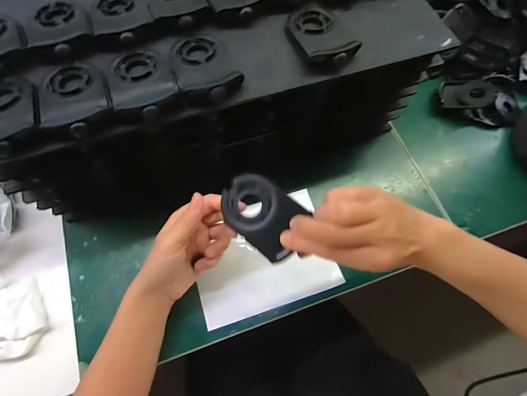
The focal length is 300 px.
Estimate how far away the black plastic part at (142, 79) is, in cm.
28.0
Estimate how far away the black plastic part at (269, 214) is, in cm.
27.9
